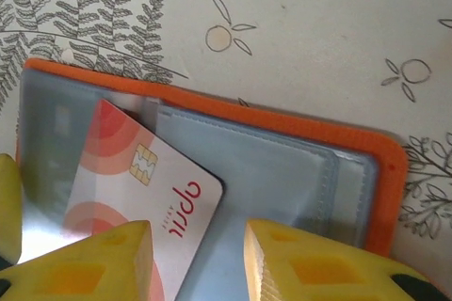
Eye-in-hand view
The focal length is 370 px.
For a straight-on approach to the orange-edged card holder located at (304, 131), shift the end effector 0.028 m to the right and 0.022 m up.
The remaining forward travel before the fingers are even with the orange-edged card holder located at (304, 131) is 0.015 m.
